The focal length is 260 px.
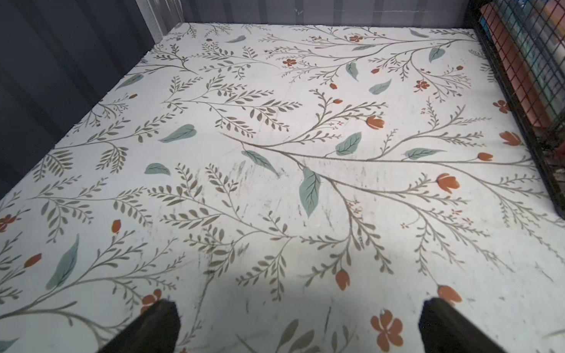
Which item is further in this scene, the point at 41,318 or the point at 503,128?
the point at 503,128

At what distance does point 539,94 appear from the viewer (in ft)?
0.630

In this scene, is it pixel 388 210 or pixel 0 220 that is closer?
pixel 388 210

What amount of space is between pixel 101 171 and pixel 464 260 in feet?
0.885

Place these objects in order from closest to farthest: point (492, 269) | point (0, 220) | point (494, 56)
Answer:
1. point (492, 269)
2. point (0, 220)
3. point (494, 56)

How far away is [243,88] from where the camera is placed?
27.0cm

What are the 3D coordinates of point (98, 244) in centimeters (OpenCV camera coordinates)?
(-12.2, 4.2, 18.0)

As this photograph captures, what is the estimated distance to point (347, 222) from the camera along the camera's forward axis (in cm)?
16.9

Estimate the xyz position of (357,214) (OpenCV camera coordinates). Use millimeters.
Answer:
(51, 24, 172)

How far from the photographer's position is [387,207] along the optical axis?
0.173 metres

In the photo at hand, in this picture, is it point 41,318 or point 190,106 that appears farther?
point 190,106

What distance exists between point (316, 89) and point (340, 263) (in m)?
0.166

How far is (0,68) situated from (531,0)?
0.519 m

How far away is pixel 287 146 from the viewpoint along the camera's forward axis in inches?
8.44

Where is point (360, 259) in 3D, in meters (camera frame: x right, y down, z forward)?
(0.047, 0.047, 0.155)

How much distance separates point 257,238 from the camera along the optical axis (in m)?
0.170

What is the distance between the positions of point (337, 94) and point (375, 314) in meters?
0.183

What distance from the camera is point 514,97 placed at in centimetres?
21.5

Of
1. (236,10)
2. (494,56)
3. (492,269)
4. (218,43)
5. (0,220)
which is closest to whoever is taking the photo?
(492,269)

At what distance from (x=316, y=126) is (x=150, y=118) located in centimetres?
16.0

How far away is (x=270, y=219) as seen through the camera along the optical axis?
0.177m

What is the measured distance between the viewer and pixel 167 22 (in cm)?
41.3

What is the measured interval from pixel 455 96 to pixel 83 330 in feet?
1.048
